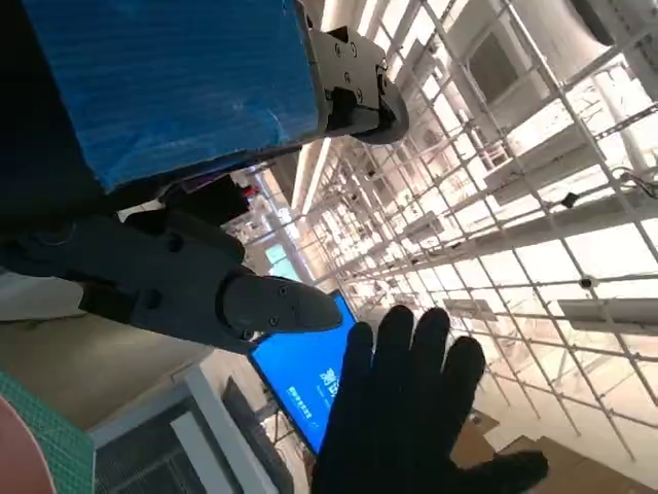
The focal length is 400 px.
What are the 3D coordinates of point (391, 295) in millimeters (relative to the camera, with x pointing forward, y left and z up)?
(5952, -935, -680)

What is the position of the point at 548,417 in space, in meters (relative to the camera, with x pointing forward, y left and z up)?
(4.200, -2.322, -1.762)

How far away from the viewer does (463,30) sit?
105.43 inches

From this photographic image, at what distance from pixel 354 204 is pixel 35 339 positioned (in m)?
4.39

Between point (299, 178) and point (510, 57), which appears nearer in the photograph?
point (510, 57)

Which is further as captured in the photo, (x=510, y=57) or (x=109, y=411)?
(x=510, y=57)

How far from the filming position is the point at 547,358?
3917 millimetres

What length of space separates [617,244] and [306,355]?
2393 mm

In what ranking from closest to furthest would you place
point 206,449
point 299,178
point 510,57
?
1. point 206,449
2. point 510,57
3. point 299,178

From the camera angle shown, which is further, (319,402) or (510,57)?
(510,57)

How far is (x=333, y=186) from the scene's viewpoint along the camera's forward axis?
556.6 cm

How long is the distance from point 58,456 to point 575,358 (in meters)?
4.04

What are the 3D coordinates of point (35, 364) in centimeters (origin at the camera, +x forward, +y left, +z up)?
(157.7, 115.5, -45.5)

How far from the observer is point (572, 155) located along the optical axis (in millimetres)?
2428

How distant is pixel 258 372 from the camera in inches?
48.34

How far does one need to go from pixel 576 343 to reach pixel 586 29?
256.5cm

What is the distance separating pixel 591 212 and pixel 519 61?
103.7cm

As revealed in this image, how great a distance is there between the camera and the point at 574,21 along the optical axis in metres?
2.07

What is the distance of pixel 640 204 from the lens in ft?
7.23

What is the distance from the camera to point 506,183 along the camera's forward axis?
10.180 feet

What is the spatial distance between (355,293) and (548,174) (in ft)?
11.29

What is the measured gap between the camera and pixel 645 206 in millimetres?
2181

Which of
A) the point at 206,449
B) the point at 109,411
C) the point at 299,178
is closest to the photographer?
the point at 206,449
